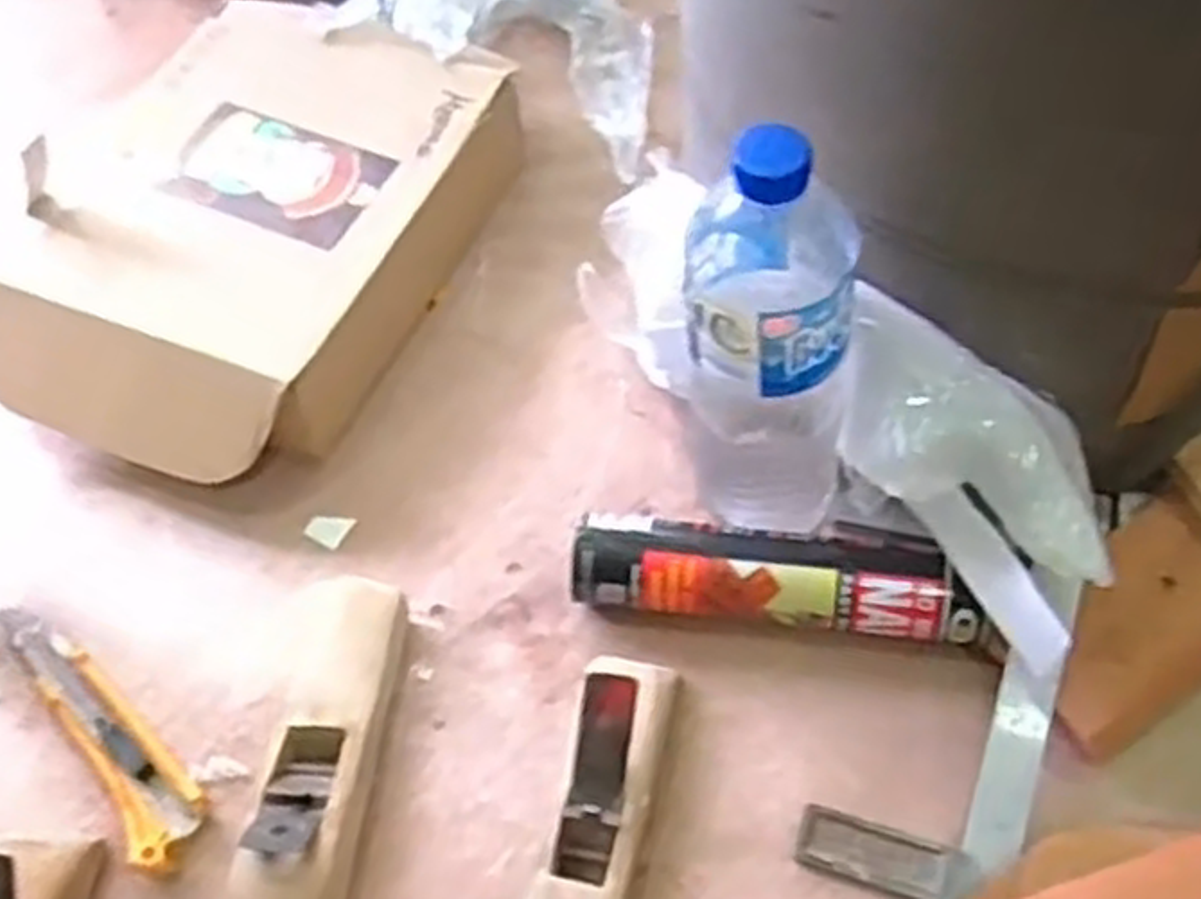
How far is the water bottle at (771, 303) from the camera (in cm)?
59.6
